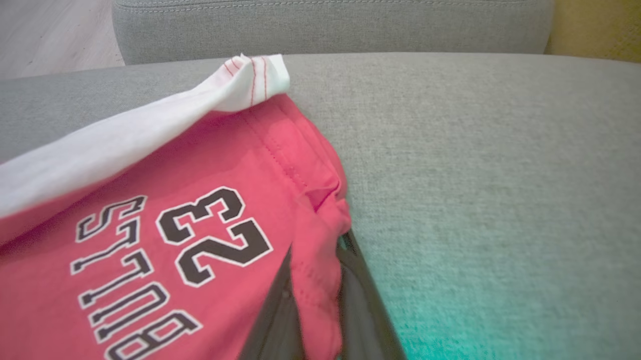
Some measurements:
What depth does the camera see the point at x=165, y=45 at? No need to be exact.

It's about 31 centimetres away.

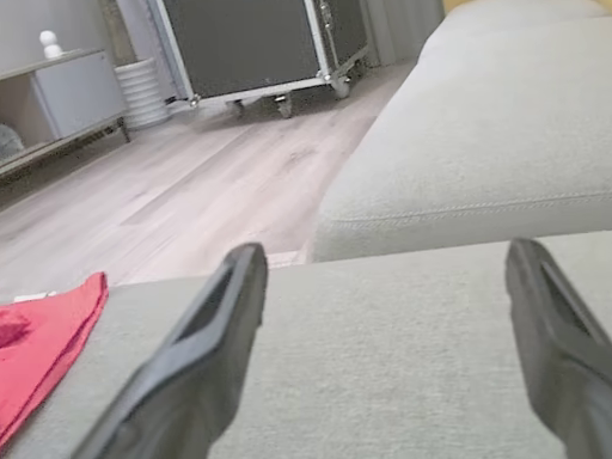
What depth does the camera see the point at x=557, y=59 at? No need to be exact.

It's about 98 centimetres away.

